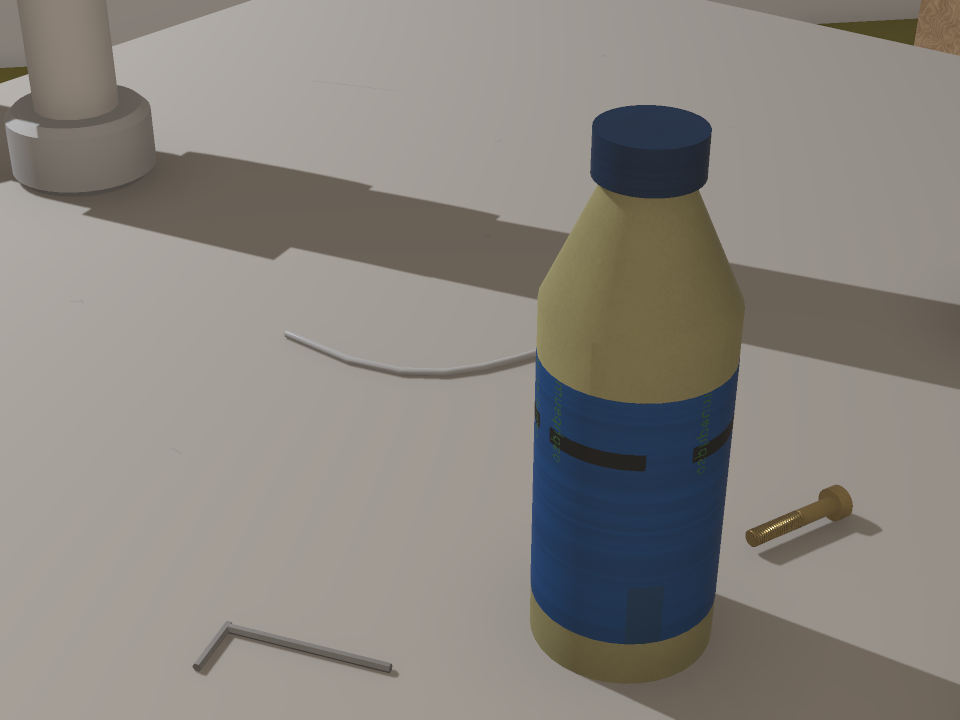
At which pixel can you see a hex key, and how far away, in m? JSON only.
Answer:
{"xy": [287, 644], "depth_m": 0.451}

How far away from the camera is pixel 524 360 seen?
598 millimetres

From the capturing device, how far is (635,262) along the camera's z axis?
0.380m

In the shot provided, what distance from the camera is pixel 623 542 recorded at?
0.413 m

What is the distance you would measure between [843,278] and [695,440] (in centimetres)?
28.3

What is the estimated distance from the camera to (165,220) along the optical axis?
0.707m

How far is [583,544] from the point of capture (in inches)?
16.47

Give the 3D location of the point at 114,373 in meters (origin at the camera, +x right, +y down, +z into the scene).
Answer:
(-0.142, 0.005, 0.588)

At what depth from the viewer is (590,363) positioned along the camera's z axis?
1.276 feet

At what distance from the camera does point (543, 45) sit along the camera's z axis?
3.024 ft

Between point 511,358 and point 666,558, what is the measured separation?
188mm

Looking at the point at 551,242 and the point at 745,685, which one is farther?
the point at 551,242

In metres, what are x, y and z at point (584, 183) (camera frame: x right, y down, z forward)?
(0.051, -0.087, 0.745)

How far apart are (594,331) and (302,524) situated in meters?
0.161

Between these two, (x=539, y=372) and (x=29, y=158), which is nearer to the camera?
(x=539, y=372)

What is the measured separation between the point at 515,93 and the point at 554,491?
471 mm

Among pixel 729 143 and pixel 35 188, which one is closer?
pixel 35 188

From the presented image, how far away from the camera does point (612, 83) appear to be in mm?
865
